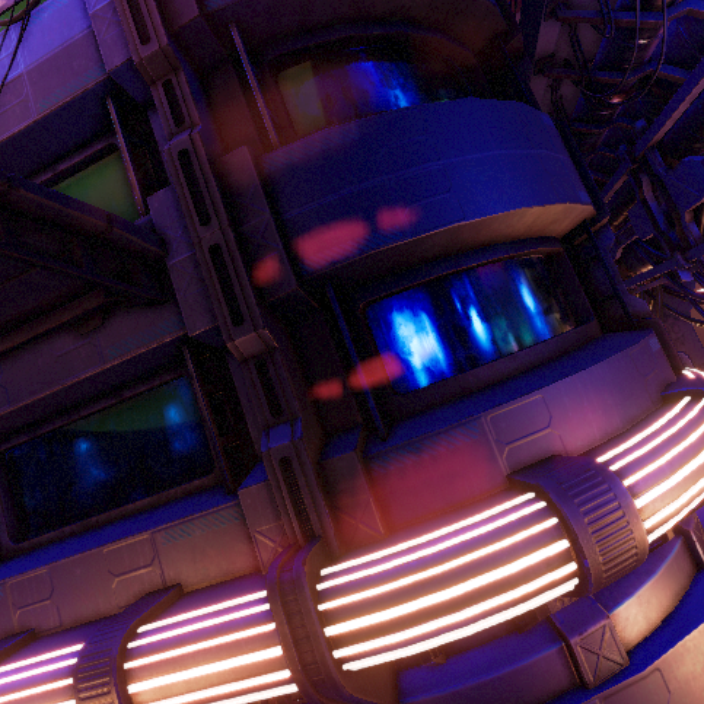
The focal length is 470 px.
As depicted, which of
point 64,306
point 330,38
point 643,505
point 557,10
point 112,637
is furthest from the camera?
point 557,10

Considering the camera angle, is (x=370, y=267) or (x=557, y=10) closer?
(x=370, y=267)

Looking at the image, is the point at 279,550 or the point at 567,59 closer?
the point at 279,550

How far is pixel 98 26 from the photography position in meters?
4.79

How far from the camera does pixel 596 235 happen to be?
6.71 metres

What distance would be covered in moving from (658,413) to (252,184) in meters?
4.48

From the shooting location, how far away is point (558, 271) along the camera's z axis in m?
6.17

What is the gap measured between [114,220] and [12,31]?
3.58 m

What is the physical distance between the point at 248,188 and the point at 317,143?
2.61 ft

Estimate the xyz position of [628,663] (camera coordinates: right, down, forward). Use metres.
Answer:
(2.32, 2.59, 4.10)

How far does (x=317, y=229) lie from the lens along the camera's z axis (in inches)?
170

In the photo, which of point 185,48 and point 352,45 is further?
point 352,45

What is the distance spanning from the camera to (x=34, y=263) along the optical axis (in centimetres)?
333

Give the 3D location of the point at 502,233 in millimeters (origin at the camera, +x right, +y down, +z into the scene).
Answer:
(1618, -1286, 4918)

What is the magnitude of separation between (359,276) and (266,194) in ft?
3.86

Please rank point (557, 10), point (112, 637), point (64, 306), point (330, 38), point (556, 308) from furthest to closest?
point (557, 10), point (556, 308), point (330, 38), point (64, 306), point (112, 637)

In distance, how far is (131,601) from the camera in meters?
4.81

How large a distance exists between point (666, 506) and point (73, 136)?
715 cm

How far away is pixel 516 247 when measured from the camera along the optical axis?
206 inches

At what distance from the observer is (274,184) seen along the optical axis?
439 cm

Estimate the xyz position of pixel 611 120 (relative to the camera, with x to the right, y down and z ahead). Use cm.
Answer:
(559, -502, 962)

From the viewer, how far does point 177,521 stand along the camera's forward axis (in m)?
4.68

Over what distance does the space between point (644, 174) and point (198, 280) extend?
8.82m
